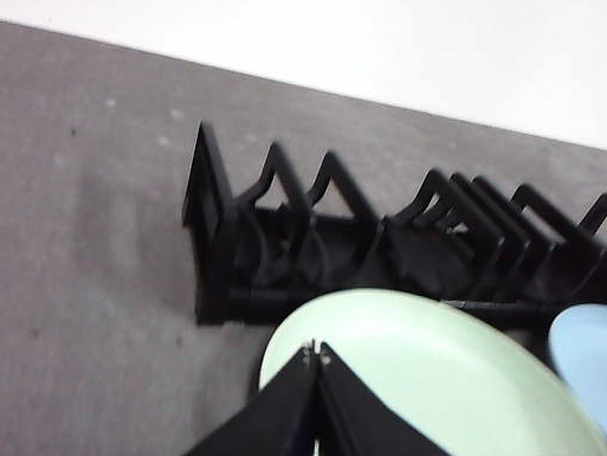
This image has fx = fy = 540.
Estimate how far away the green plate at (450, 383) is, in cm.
31.4
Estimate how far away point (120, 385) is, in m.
0.268
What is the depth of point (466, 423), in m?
0.319
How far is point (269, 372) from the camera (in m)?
0.281
